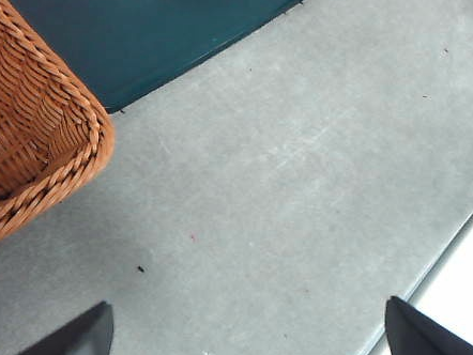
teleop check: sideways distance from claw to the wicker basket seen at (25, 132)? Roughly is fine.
left: 15cm
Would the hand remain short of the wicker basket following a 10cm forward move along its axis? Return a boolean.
true
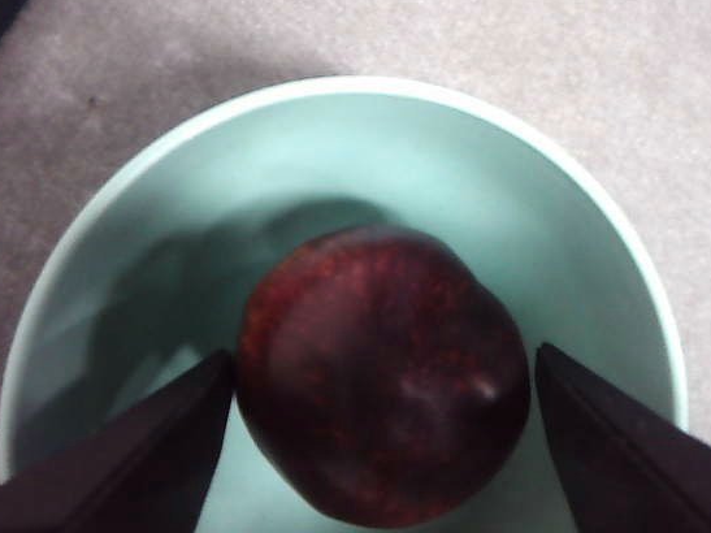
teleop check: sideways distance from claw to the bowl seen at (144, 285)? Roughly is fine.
left: 5cm
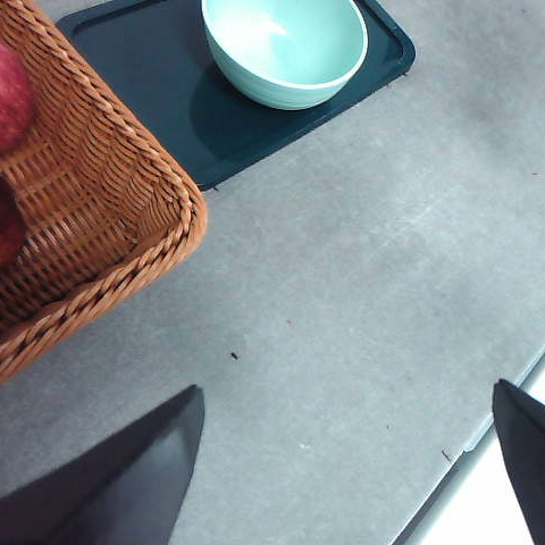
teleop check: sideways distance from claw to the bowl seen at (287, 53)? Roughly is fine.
left: 5cm
